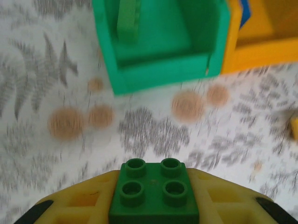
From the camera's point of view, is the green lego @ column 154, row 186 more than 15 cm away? no
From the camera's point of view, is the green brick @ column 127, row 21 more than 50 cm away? no
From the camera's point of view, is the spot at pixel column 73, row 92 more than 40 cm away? no
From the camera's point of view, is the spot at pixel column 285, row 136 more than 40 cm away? no
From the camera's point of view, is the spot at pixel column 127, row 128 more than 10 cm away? yes
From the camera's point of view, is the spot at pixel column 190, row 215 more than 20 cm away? no
